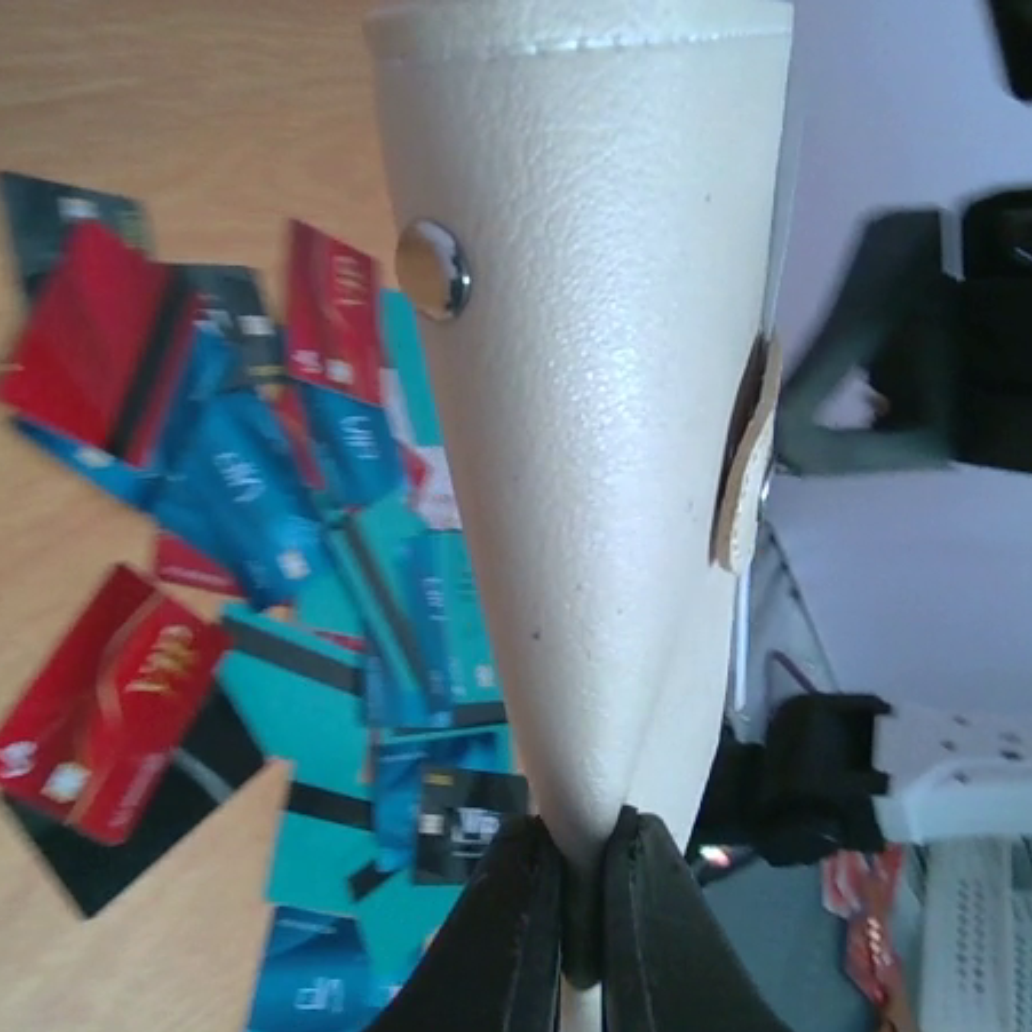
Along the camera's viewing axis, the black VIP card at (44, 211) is 325 millimetres out.
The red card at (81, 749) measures 52 millimetres across.
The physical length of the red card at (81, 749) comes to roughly 83 millimetres.
